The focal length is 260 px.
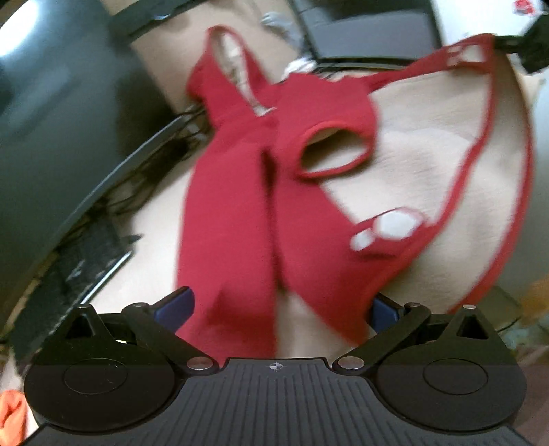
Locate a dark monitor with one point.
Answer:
(51,120)

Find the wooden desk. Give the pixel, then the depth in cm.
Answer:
(158, 247), 33.6 cm

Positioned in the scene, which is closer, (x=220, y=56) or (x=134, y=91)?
(x=134, y=91)

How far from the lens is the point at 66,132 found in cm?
27.3

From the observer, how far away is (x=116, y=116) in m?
0.309

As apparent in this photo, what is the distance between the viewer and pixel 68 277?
0.319 meters

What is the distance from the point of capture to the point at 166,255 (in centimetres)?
31.7

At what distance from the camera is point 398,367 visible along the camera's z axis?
5.4 centimetres

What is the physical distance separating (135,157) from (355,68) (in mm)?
474

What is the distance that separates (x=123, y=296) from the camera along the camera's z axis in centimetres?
29.8

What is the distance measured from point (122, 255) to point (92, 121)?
8.40 inches

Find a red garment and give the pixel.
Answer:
(240, 192)

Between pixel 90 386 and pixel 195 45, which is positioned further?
pixel 195 45

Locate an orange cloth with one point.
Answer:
[12, 419]

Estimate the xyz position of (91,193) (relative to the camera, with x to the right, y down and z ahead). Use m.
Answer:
(-0.297, -0.052, 0.332)

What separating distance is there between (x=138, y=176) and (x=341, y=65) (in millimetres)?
514

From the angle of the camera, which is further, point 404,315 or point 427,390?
point 404,315

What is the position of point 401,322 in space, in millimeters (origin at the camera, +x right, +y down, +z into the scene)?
(45, 35, 80)

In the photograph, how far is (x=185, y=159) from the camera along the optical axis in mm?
508

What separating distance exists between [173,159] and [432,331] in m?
0.556

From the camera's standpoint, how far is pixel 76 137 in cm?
28.6
